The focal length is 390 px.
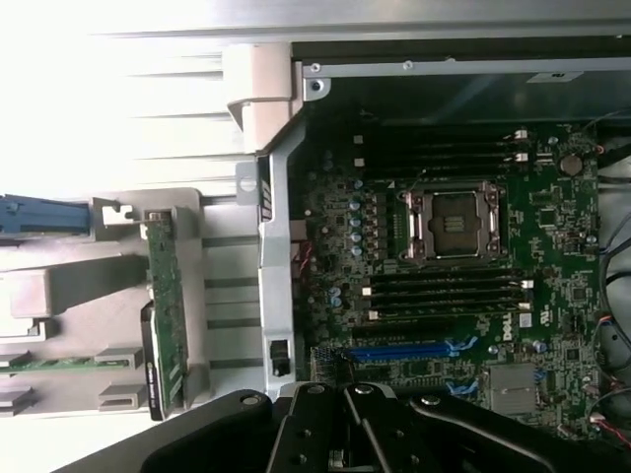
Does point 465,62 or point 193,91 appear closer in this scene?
point 465,62

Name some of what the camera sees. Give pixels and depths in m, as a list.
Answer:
- gpu [166,314]: 0.308 m

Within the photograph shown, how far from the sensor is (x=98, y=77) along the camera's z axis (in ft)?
1.204

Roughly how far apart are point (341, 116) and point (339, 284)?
0.485 ft

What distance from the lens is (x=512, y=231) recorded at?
0.363m

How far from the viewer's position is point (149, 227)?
287 mm

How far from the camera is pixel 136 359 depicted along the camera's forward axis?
34.7 centimetres

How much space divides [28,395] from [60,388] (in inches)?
1.08

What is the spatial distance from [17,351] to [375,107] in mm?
392

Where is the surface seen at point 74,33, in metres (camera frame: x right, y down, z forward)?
(-0.229, -0.198, 0.366)

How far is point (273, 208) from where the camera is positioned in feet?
0.727

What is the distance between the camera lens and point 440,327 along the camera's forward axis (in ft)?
1.180

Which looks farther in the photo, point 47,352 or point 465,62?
point 47,352

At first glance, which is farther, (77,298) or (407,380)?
(407,380)

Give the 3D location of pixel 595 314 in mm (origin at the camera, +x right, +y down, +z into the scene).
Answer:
(269, 71, 368)

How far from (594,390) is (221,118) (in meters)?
0.442

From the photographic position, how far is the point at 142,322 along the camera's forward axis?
0.954ft

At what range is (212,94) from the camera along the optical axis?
0.370 meters
